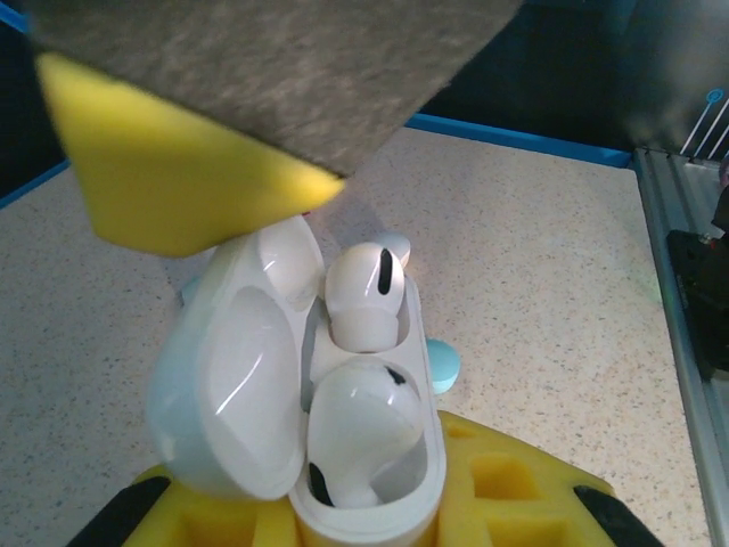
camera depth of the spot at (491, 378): 35.8 centimetres
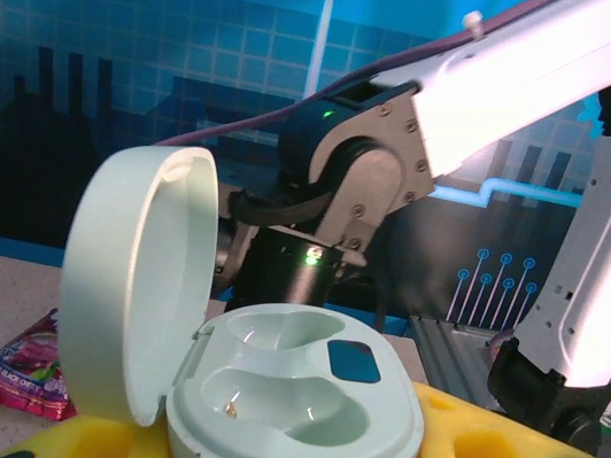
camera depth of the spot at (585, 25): 24.4 centimetres
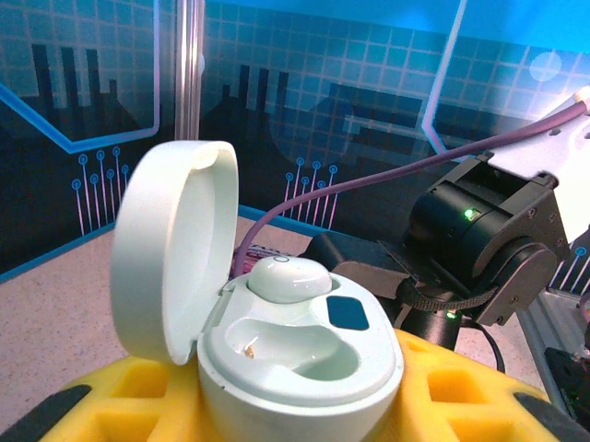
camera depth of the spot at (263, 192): 82.5 centimetres
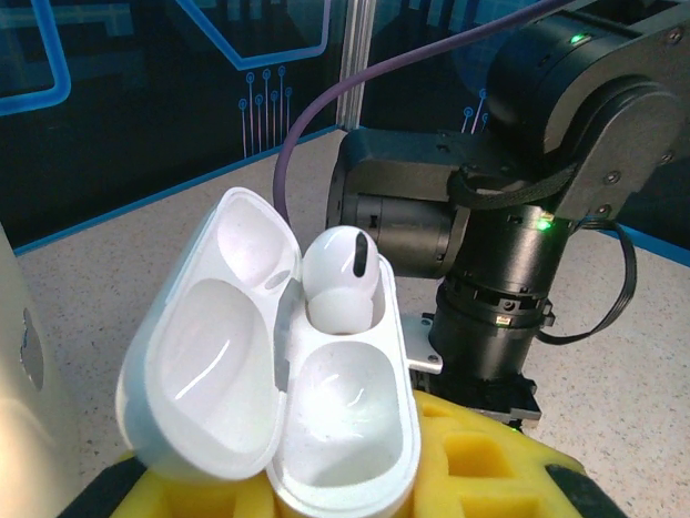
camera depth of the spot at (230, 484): 5.5 centimetres
